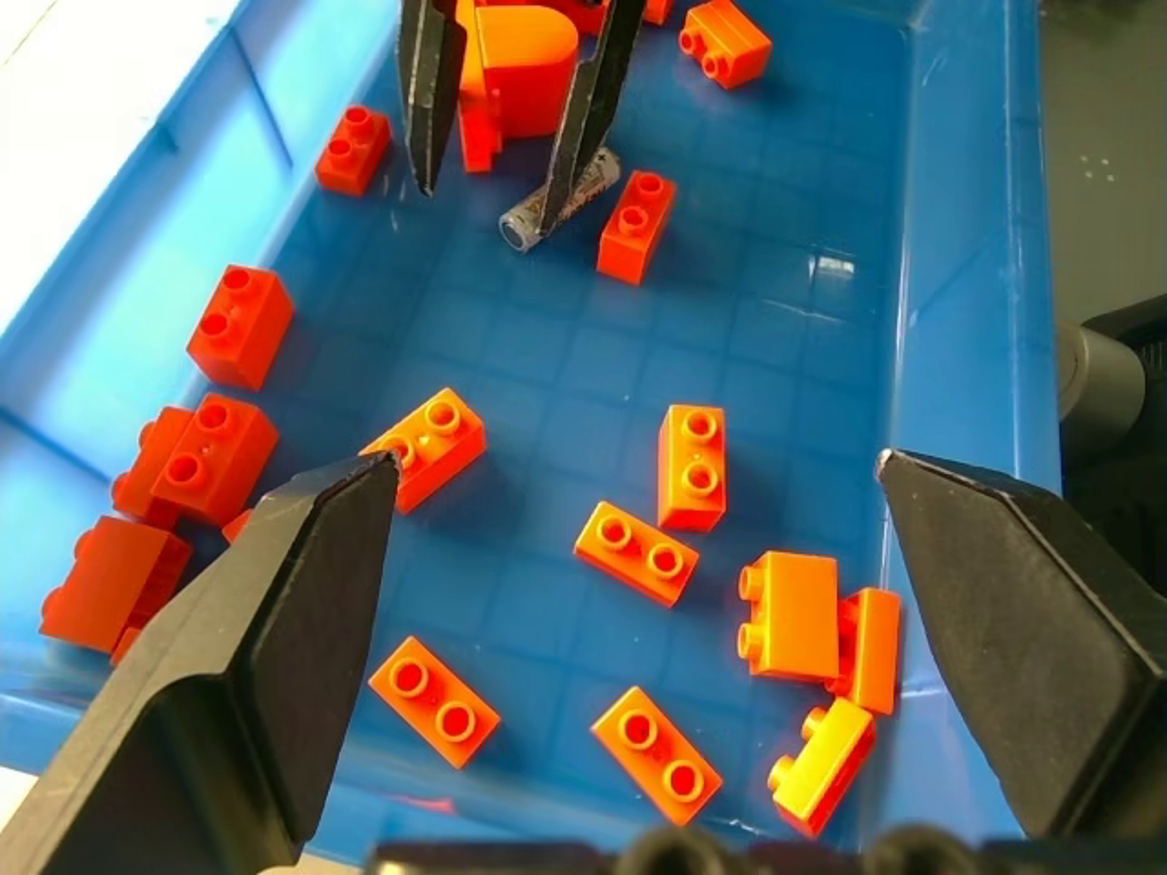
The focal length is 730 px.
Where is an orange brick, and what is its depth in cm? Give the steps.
Location: (414, 684)
Opposite edges: (388, 660), (479, 744)
Apparent size = √((479 − 388)² + (744 − 660)²) = 124 px
Actual size ≈ 2.8 cm
Distance from the camera = focal length × actual size / apparent size = 730 × 2.8 / 124 = 16.5 cm
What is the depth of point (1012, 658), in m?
0.07
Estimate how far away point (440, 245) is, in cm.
23.1
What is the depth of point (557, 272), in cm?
23.0
